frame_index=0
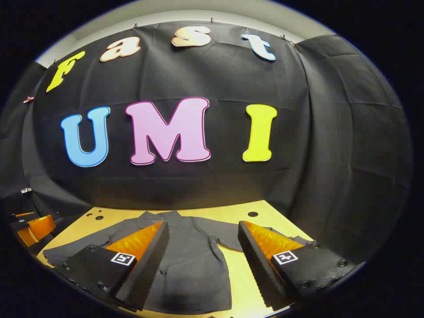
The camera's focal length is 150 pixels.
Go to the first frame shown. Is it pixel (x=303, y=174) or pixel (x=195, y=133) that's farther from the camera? pixel (x=303, y=174)
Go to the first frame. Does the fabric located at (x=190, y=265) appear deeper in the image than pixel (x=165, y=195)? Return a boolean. false
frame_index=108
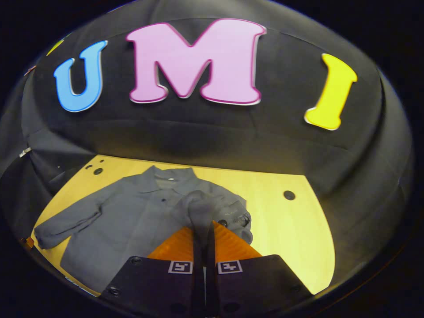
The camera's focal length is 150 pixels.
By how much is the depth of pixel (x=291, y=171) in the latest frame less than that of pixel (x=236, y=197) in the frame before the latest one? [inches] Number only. 11.2
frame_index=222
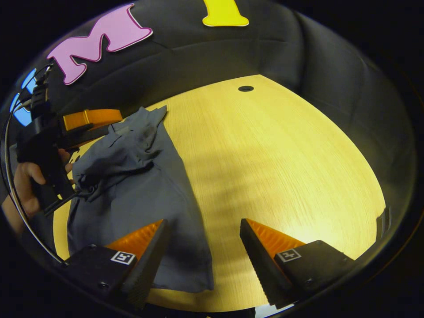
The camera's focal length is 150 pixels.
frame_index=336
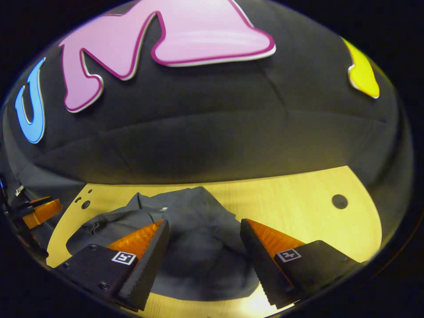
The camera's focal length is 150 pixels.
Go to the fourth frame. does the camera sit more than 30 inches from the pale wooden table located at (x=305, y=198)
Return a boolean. false
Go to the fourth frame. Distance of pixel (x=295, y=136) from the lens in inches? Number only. 9.3
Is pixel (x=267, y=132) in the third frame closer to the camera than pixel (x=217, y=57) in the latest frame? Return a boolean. false
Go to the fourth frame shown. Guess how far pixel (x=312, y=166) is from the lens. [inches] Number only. 12.6
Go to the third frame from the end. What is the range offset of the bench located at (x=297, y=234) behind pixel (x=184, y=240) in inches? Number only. 6.5
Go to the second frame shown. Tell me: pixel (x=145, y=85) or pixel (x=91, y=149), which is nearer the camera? pixel (x=145, y=85)
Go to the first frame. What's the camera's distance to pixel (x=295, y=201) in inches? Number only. 30.9
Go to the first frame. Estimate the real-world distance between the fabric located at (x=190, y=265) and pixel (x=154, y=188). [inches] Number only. 17.2
